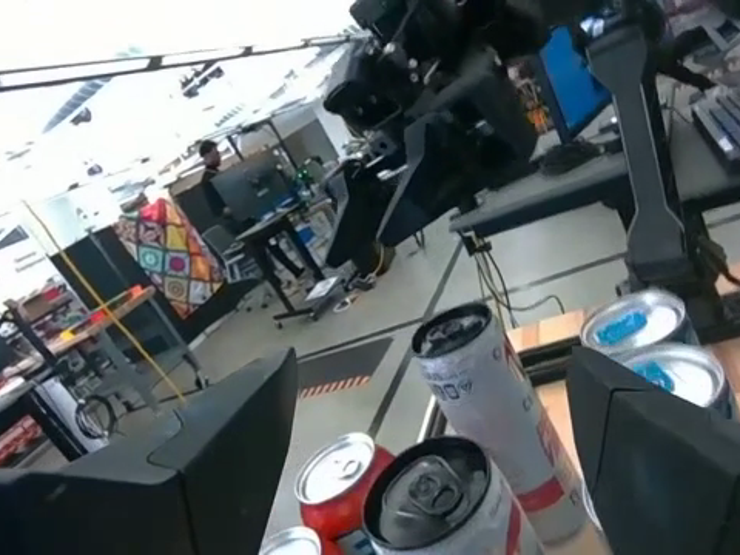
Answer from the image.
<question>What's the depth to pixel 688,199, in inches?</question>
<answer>About 33.0 inches</answer>
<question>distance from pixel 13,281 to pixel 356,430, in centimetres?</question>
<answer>About 368.5 centimetres</answer>
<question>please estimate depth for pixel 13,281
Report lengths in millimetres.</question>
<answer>About 4415 millimetres</answer>
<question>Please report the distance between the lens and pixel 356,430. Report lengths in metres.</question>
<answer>About 2.531 metres</answer>
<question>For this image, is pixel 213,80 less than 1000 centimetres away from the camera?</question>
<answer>Yes</answer>
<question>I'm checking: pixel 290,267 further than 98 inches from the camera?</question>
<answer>Yes</answer>
